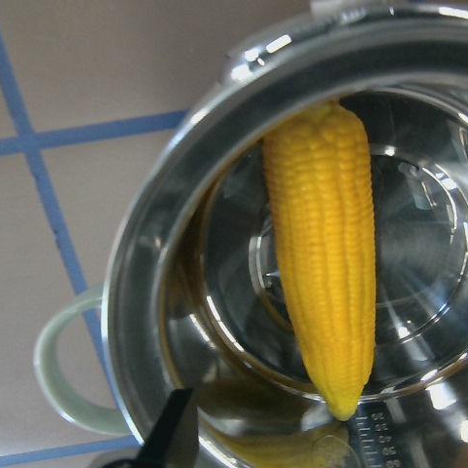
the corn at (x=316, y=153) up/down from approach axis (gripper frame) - 9 cm up
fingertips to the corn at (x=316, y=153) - 10 cm
